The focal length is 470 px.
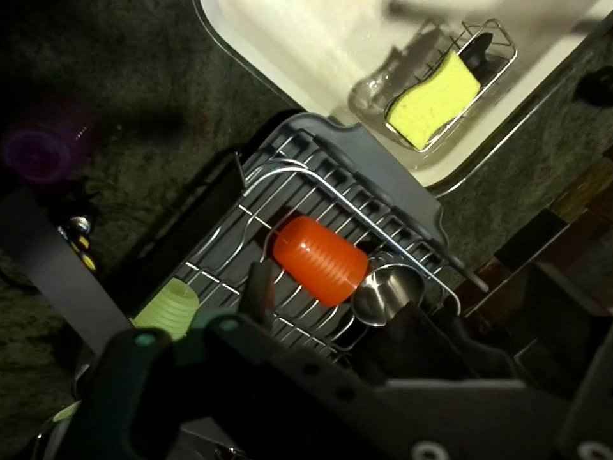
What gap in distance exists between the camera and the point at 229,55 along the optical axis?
0.474 metres

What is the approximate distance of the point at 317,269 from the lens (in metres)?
0.489

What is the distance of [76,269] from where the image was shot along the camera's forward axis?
1.053ft

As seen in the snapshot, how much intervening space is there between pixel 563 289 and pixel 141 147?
1.481ft

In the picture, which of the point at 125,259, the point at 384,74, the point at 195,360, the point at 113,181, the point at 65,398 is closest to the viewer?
the point at 195,360

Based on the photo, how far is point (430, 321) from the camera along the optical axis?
544mm

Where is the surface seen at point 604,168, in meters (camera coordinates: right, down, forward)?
(0.401, -0.082, 0.629)

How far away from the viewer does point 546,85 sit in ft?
1.915

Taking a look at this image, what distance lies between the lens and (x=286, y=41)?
0.671m

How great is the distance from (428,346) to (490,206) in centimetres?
22.6

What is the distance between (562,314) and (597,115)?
1.930ft

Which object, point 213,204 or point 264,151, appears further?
point 264,151

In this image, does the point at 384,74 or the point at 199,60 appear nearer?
the point at 199,60

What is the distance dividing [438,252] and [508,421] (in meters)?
0.443

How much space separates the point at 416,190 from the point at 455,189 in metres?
0.076

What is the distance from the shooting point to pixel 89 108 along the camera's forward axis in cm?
46.6

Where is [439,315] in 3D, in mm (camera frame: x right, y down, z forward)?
(165, 107, 580)

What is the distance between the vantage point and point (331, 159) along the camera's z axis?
0.526 m

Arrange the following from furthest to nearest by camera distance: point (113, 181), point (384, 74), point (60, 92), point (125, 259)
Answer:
point (384, 74) → point (125, 259) → point (113, 181) → point (60, 92)

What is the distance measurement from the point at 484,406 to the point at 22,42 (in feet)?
1.609

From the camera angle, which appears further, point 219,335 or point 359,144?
point 359,144

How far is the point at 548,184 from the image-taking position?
64.9cm

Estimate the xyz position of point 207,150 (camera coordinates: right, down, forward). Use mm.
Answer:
(-109, -87, 515)
